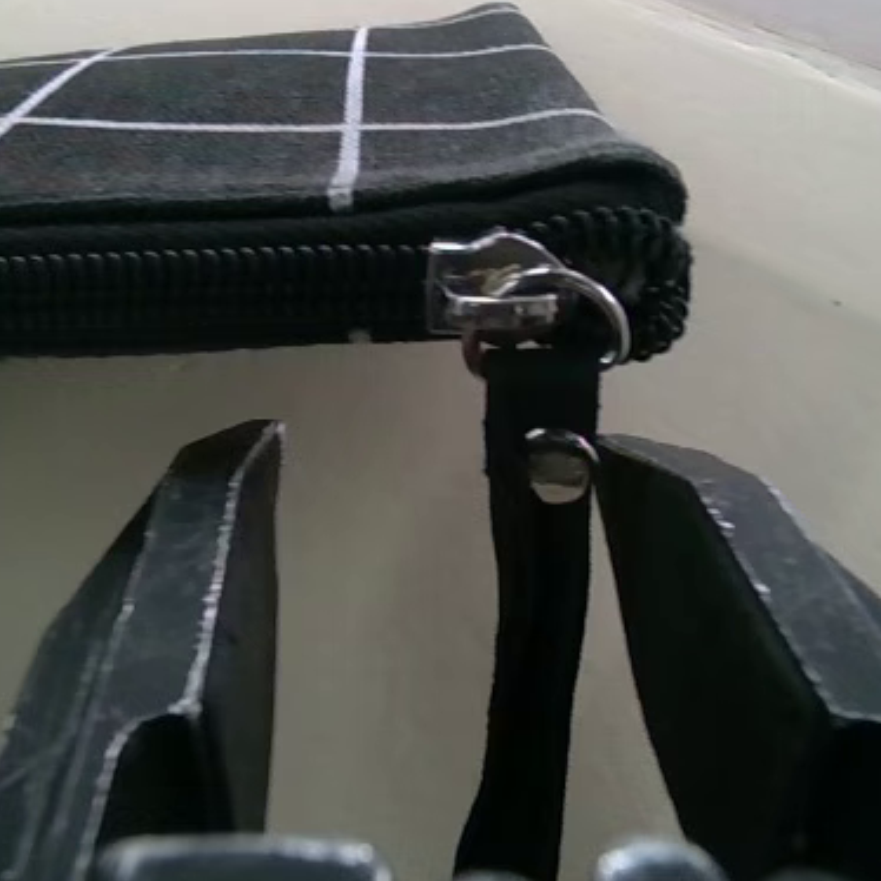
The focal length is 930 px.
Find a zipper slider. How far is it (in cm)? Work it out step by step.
Location: (495, 288)
Endpoints: (426, 302), (612, 296)
Size in pixels = sqrt((612 - 426)^2 + (302 - 296)^2) = 186 px
Real size ≈ 1.7 cm
Depth = focal length * real size / size in pixels = 930 * 1.7 / 186 = 8.5 cm
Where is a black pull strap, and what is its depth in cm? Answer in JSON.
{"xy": [535, 387], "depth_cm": 9.0}
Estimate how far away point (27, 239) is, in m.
0.09
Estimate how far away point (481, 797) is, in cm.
8.2
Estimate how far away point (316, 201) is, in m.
0.09
